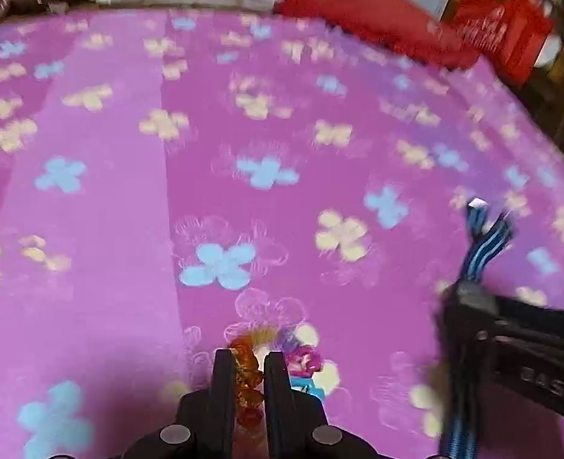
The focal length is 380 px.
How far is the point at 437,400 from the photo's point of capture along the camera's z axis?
0.596 ft

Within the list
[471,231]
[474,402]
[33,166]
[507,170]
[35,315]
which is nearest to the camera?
[35,315]

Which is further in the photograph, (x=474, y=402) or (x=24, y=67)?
(x=24, y=67)

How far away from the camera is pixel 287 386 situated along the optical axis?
0.313 feet

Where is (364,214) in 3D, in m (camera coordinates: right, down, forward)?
(0.060, -0.012, 0.270)

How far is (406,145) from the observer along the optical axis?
1.196 feet

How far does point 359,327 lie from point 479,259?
129 millimetres

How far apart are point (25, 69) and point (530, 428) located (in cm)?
56.5

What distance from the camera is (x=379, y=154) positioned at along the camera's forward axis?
33.4cm

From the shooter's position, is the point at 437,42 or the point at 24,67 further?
the point at 437,42

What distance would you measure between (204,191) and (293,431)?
0.190 metres

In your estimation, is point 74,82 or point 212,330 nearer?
point 212,330

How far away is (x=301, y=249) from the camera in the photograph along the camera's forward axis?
9.08 inches

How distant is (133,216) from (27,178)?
0.091 metres

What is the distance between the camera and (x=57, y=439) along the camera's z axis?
12.1 centimetres

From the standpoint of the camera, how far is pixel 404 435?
16.4cm

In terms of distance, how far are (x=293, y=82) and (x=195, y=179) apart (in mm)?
208

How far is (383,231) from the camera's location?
10.35 inches

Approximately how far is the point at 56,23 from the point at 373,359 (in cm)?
59.9

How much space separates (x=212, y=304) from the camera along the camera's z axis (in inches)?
7.47

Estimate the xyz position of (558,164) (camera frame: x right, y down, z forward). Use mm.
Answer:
(488, -129, 523)

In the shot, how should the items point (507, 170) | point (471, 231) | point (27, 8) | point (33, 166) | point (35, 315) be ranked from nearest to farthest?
1. point (35, 315)
2. point (33, 166)
3. point (471, 231)
4. point (507, 170)
5. point (27, 8)

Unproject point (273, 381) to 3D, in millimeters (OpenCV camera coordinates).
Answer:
(-2, 42, 98)
